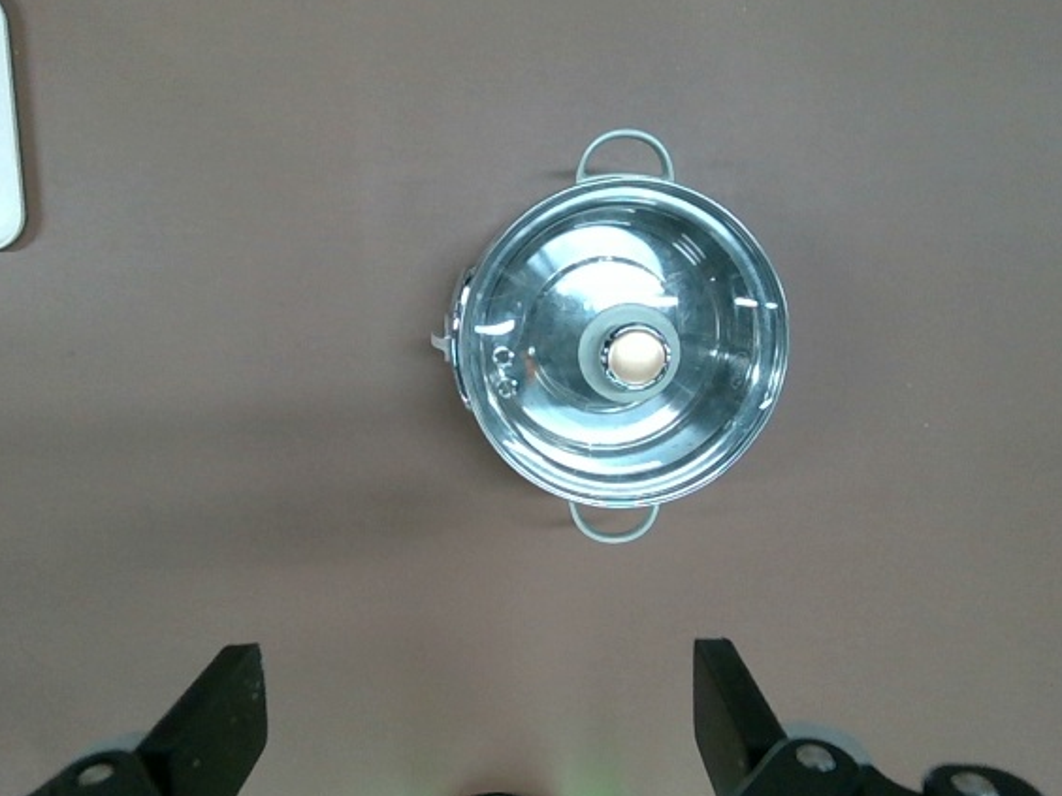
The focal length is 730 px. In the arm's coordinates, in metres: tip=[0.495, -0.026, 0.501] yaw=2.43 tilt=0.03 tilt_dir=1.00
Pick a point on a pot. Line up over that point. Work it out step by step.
Pot: pixel (612, 343)
Spot straight below the gripper: (506, 393)
Offset right in the picture ≈ 0.071 m
Offset up in the picture ≈ 0.043 m
Picture right, in the arm's axes = (cos(yaw), sin(yaw)) = (cos(2.43), sin(2.43)) = (-0.757, 0.653)
Picture up, in the arm's axes = (-sin(yaw), cos(yaw)) = (-0.653, -0.757)
Move = offset right * picture right + offset up * picture up = 0.071 * (-0.757, 0.653) + 0.043 * (-0.653, -0.757) = (-0.082, 0.014) m
Target = tip + move = (0.495, -0.026) + (-0.082, 0.014) = (0.413, -0.012) m
Length of the move = sqrt((-0.082)^2 + 0.014^2) = 0.083 m
Lined up to begin with (within 0.02 m)? 0.083 >= 0.02, so no
